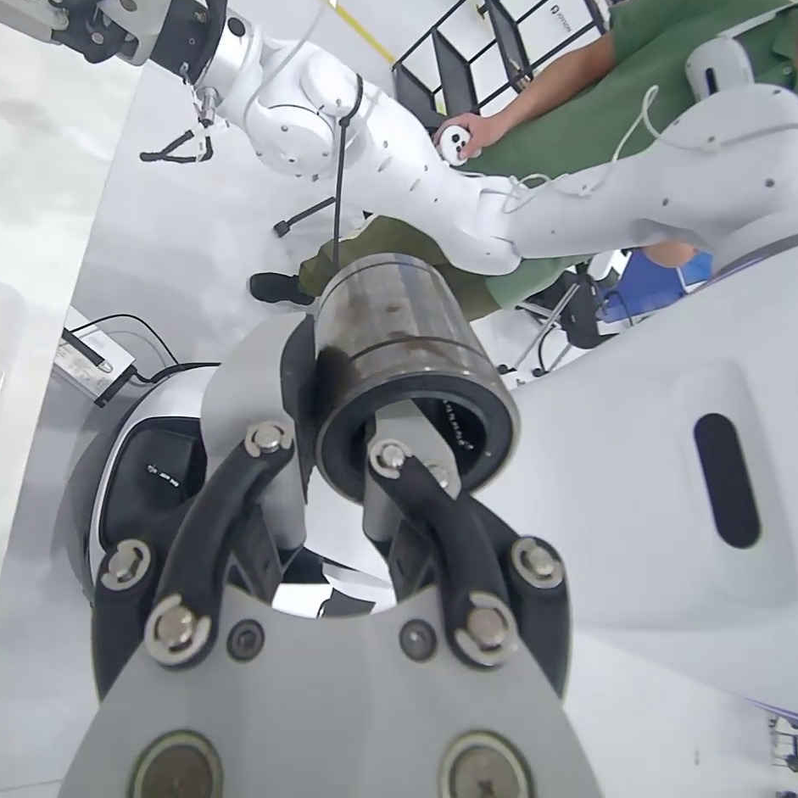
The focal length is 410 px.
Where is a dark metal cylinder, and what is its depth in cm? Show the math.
Location: (395, 336)
Edges: (318, 378), (498, 376)
Size in the image = sqrt((498 - 318)**2 + (378 - 376)**2) = 180 px
Actual size ~ 5.0 cm
Depth = focal length * actual size / size in the image = 410 * 5.0 / 180 = 11.4 cm
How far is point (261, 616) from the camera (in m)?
0.063
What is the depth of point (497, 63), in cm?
301.5
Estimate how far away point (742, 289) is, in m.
0.239
